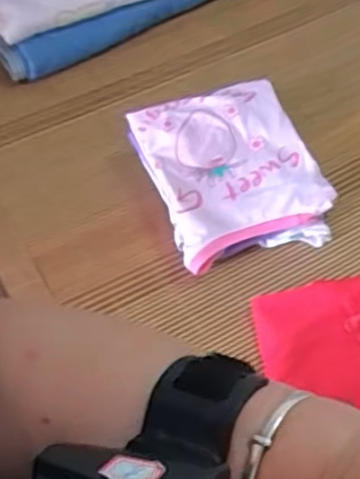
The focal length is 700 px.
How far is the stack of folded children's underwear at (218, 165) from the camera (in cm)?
85.5
